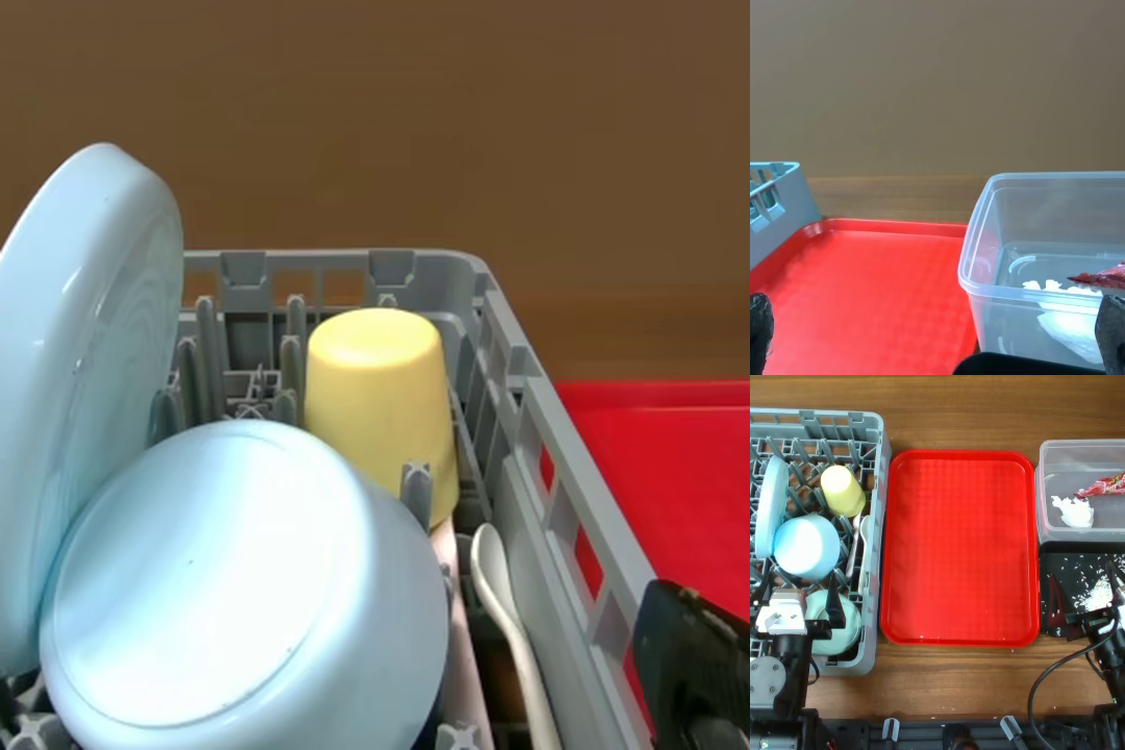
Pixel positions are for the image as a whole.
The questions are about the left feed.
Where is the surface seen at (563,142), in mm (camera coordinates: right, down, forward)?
(154, -192, 573)

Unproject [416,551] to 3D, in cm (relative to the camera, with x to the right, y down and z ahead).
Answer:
(1.1, 4.9, 19.1)

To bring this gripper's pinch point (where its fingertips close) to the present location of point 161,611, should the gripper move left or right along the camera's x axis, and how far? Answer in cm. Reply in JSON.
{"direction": "left", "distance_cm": 4.4}

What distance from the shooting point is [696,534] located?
35.8 centimetres

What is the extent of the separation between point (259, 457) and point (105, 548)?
0.051 metres

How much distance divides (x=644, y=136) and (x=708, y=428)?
26.9 cm

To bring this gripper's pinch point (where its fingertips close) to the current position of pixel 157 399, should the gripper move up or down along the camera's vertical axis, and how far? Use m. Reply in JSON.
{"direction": "up", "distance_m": 0.024}

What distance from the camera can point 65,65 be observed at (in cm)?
49.4

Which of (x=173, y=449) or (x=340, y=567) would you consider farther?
(x=173, y=449)

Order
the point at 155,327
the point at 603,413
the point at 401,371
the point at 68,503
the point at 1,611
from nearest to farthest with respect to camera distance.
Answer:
the point at 1,611 → the point at 68,503 → the point at 155,327 → the point at 401,371 → the point at 603,413

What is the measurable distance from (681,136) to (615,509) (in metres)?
0.469

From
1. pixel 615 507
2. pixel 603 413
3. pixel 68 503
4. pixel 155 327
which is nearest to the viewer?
pixel 68 503

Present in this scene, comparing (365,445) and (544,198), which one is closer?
(365,445)

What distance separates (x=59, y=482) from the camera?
174 millimetres

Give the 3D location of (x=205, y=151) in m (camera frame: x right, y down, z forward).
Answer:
(-0.139, -0.183, 0.540)

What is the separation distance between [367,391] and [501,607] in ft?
0.318

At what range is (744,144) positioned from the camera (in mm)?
592

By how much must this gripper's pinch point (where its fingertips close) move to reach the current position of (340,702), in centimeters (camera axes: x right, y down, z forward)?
(0.2, 4.1, 6.0)

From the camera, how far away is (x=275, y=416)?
39.7 cm

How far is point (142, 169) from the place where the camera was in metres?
0.207

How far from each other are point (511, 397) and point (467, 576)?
85 millimetres

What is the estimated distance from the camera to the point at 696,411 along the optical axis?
45.7 cm

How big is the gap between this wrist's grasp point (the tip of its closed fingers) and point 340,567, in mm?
72

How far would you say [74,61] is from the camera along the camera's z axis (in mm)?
494

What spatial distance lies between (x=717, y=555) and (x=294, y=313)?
25.0cm

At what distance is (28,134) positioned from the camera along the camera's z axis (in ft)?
1.690

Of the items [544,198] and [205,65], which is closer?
[205,65]
